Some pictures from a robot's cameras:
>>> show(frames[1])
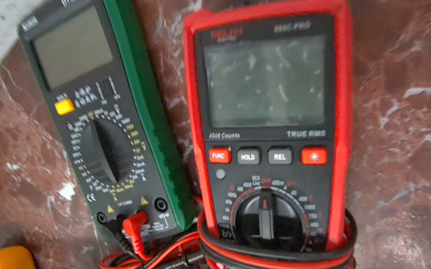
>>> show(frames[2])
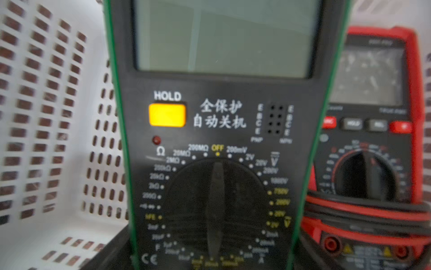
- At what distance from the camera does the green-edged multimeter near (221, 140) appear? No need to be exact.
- Approx. 2 inches.
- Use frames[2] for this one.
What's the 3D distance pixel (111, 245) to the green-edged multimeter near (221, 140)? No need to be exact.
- Approx. 3 inches.
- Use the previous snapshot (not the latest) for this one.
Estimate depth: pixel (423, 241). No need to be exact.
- Approx. 6 inches.
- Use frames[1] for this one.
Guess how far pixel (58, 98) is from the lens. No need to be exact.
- Approx. 8 inches.
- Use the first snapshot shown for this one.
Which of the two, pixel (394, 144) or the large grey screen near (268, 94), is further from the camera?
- Pixel (394, 144).
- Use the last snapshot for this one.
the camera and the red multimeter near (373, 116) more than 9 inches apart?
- No.
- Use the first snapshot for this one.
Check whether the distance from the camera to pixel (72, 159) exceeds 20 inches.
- No.
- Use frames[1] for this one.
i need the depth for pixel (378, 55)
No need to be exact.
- Approx. 6 inches.
